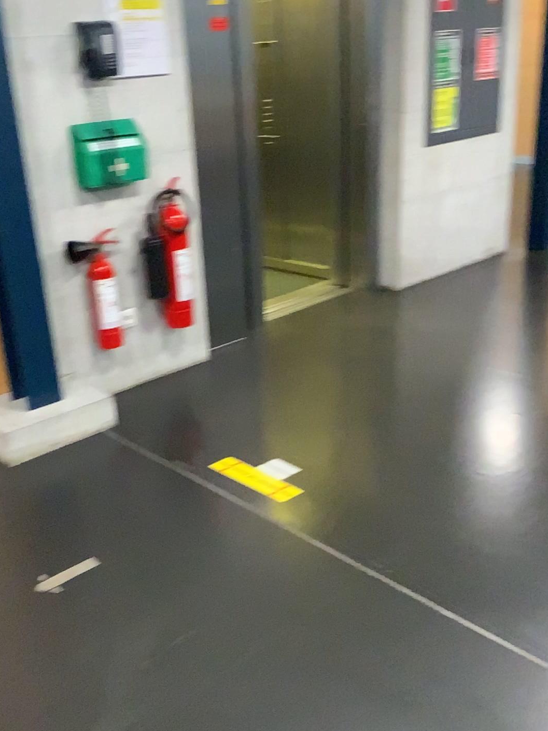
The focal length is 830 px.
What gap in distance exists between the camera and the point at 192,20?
385cm

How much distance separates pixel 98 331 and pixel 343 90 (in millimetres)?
2280

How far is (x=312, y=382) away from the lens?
387cm

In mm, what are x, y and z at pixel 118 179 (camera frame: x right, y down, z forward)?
(-689, -820, 3632)

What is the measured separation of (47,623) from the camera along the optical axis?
229 cm

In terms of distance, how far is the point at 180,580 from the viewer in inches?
96.8

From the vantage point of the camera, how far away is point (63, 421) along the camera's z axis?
133 inches

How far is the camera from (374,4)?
15.4 ft

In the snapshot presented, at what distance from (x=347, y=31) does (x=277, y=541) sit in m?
3.46

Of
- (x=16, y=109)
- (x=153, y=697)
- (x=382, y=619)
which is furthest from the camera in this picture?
(x=16, y=109)

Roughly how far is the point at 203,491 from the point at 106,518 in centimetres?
36

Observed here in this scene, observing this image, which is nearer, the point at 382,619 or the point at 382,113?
the point at 382,619

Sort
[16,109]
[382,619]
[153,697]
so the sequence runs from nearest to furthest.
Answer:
[153,697]
[382,619]
[16,109]

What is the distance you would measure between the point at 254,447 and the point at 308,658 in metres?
1.22

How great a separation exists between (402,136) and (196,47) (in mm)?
1559

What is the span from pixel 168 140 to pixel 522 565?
2.45 m

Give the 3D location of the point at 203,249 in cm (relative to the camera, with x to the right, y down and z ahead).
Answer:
(-36, -59, 420)

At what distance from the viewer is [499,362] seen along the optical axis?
13.0ft

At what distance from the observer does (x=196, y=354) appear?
166 inches

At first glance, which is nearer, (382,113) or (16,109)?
(16,109)

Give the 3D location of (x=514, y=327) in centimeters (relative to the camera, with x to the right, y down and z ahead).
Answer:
(126, -20, 441)

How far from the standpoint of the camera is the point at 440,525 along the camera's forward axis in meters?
2.68

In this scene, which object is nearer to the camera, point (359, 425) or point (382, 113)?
point (359, 425)
